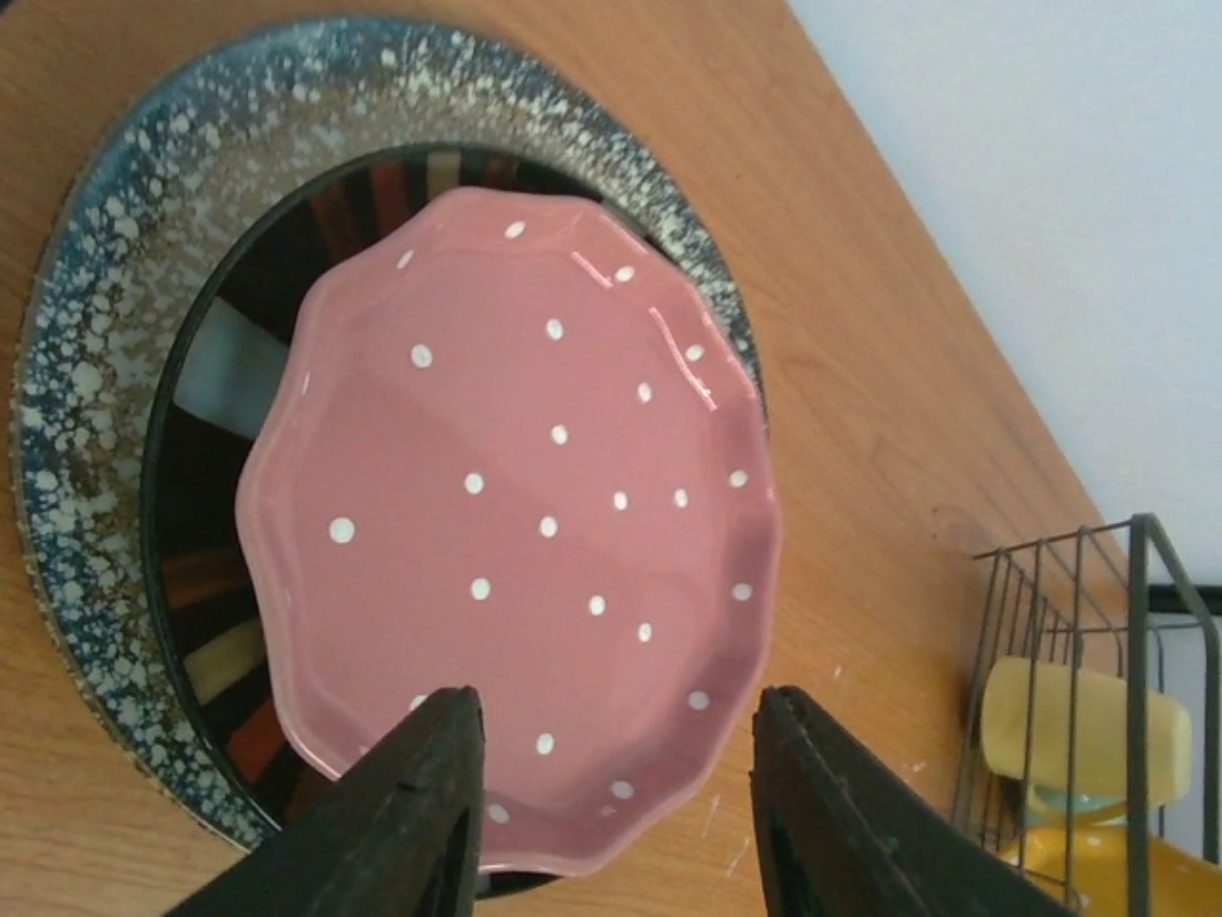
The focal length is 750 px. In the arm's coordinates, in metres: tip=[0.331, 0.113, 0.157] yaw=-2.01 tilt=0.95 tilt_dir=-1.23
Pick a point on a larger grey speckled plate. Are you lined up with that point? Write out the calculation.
Larger grey speckled plate: at (302, 96)
Spot straight below the gripper: (301, 674)
Gap right in the image ≈ 0.000 m
Gap up in the image ≈ 0.157 m
Image right, in the arm's axes = (cos(yaw), sin(yaw)) = (cos(-2.01), sin(-2.01)) = (-0.425, -0.905)
Image up, in the arm's axes = (-sin(yaw), cos(yaw)) = (0.905, -0.425)
Move = gap right * image right + gap up * image up = 0.000 * (-0.425, -0.905) + 0.157 * (0.905, -0.425) = (0.142, -0.067) m
Target = tip + move = (0.331, 0.113) + (0.142, -0.067) = (0.473, 0.046) m
Distance to move = sqrt(0.142^2 + (-0.067)^2) = 0.157 m
Lined up (within 0.02 m)? 0.157 >= 0.02, so no
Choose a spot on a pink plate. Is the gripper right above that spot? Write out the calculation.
Pink plate: at (506, 495)
Spot straight below the gripper: (301, 674)
Gap right in the image ≈ 0.061 m
Gap up in the image ≈ 0.046 m
Image right, in the arm's axes = (cos(yaw), sin(yaw)) = (cos(-2.01), sin(-2.01)) = (-0.425, -0.905)
Image up, in the arm's axes = (-sin(yaw), cos(yaw)) = (0.905, -0.425)
Move = gap right * image right + gap up * image up = 0.061 * (-0.425, -0.905) + 0.046 * (0.905, -0.425) = (0.016, -0.075) m
Target = tip + move = (0.331, 0.113) + (0.016, -0.075) = (0.347, 0.038) m
Distance to move = sqrt(0.016^2 + (-0.075)^2) = 0.077 m
Lined up (within 0.02 m)? 0.077 >= 0.02, so no
